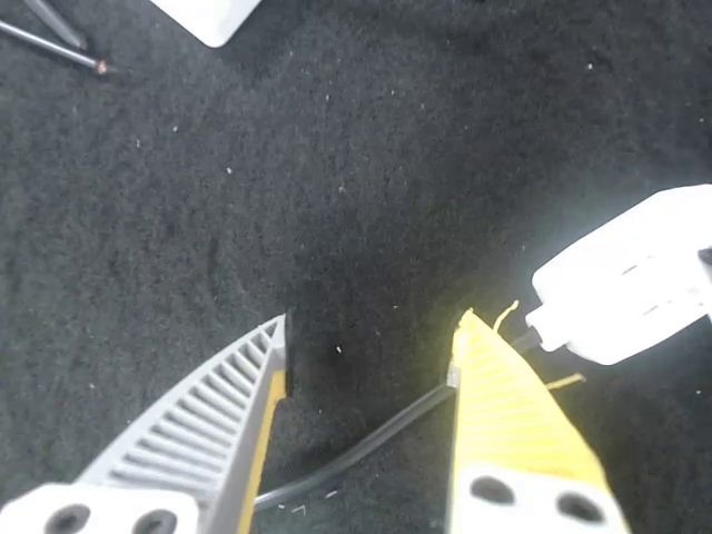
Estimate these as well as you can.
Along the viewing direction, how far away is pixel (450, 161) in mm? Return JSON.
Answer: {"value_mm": 144}
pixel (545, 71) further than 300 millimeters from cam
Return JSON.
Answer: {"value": false}
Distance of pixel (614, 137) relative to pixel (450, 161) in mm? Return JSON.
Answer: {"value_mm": 50}
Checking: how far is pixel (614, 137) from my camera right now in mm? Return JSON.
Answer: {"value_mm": 149}
